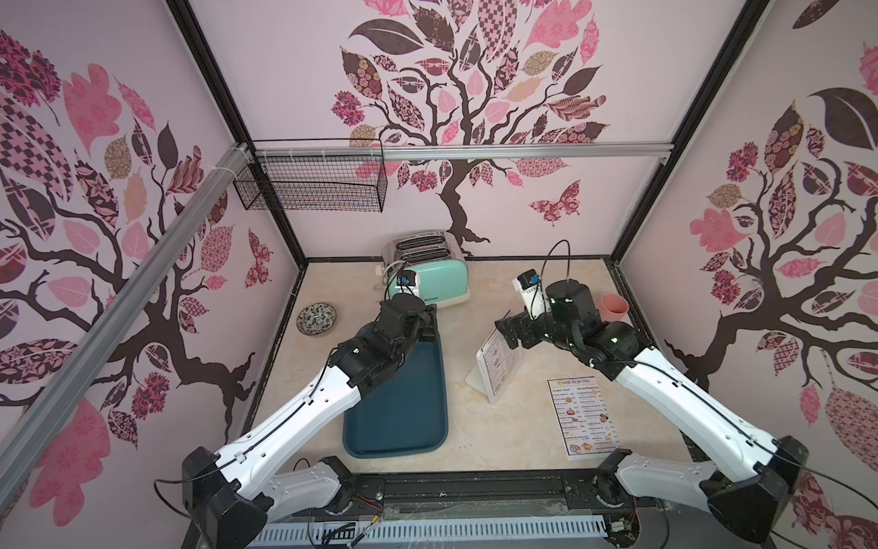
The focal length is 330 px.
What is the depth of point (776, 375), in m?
0.685
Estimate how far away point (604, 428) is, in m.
0.848
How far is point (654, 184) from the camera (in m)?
1.021
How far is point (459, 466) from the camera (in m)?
0.803
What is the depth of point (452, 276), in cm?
101.0
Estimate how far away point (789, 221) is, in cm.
65.2
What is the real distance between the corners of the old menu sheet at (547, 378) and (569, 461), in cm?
20.7
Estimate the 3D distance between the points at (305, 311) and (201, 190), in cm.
41.5
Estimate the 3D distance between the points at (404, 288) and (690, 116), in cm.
88.8
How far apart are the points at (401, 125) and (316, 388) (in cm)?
73.6
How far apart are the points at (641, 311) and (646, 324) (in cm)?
5.2
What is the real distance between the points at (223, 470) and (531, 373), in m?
0.746
